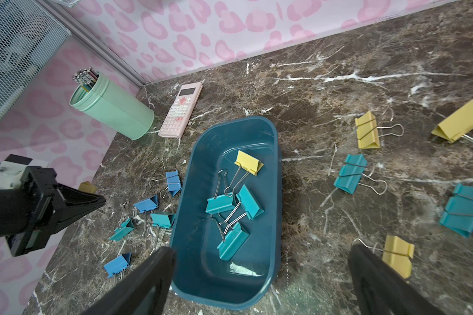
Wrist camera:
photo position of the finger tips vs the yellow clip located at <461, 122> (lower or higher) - lower
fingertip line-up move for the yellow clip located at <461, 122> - 25.3 cm to the right, then 1.8 cm up
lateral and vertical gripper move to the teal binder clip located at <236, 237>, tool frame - 3.6 cm to the left, then 14.7 cm down
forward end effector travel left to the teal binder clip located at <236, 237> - 13.5 cm
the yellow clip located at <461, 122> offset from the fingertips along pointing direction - 16.1 cm
